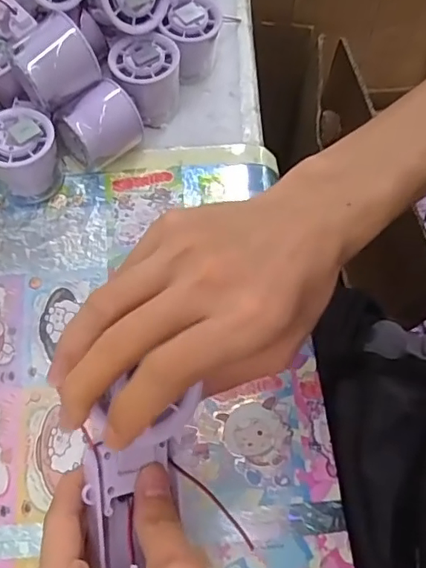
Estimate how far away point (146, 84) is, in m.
0.432
